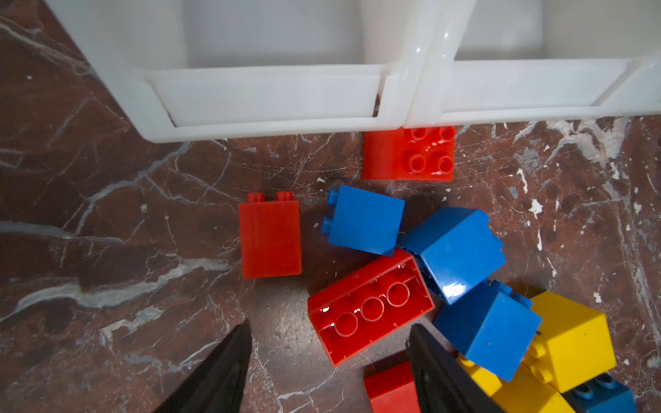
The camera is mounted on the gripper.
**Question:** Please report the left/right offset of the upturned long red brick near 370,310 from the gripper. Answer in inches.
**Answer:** 1 in to the right, more or less.

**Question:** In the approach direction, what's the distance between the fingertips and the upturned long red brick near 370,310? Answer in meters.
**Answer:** About 0.03 m along the axis.

